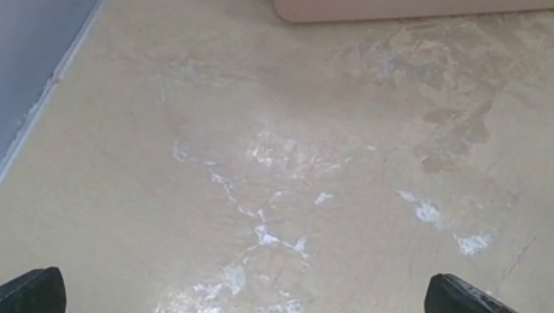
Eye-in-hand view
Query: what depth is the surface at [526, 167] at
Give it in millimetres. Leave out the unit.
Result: 439
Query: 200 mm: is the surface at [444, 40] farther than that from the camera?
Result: yes
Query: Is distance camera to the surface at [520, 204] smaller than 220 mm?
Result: no
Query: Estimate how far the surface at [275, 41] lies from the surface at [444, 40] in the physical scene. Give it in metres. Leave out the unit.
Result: 0.130
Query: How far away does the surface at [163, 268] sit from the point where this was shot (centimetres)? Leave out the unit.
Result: 41.6
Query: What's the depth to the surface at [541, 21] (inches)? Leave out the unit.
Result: 18.9
